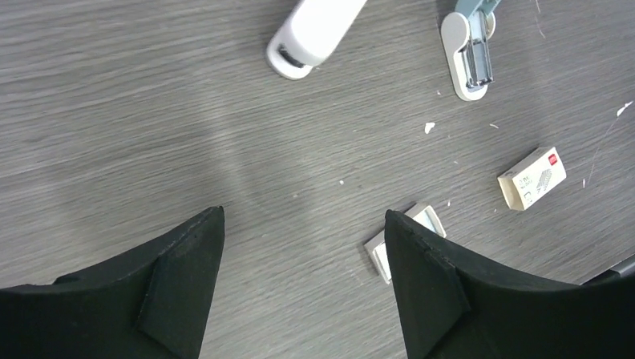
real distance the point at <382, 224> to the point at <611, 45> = 0.292 meters.
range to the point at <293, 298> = 0.233 meters.
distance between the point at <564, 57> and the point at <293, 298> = 0.312 meters.
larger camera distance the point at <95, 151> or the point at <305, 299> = The point at <305, 299>.
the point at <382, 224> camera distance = 0.254 meters.
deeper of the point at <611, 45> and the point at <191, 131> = The point at <611, 45>.
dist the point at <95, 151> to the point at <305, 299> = 0.159 meters.
